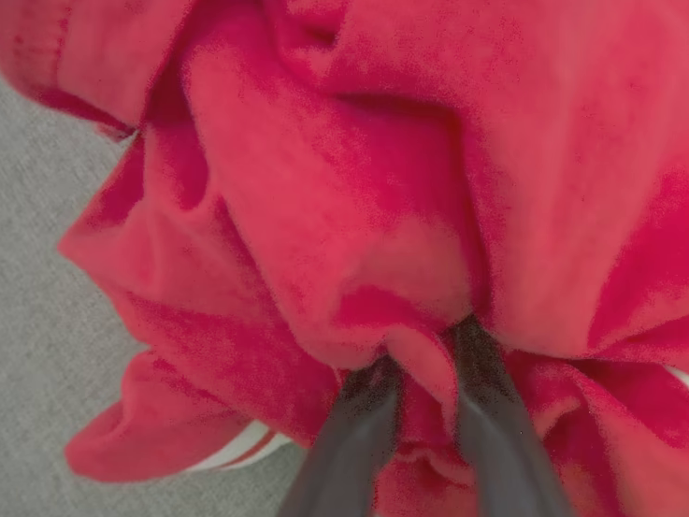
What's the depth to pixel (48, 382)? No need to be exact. 151 millimeters
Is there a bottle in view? No, there isn't.
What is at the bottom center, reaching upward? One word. Gripper
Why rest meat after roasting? Resting lets the juices settle back through the meat, so it stays moister when sliced.
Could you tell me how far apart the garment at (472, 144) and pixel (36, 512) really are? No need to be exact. 159 millimeters
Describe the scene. A crumpled red garment with white stripes near an edge fills most of the view, lying on a grey surface. Two dark gripper fingers reach in from the bottom and press into or pinch the fabric.
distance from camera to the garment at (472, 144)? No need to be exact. 61 millimeters
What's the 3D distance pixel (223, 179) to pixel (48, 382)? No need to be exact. 120 millimeters
